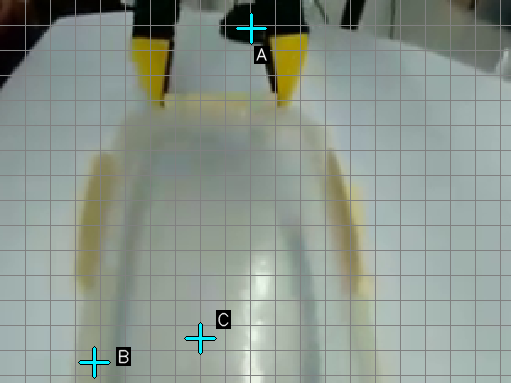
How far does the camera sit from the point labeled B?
It's roughly 16.4 centimetres from the lens.

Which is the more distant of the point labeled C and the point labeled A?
That would be the point labeled A.

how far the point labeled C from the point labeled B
Around 5.5 centimetres, point to point.

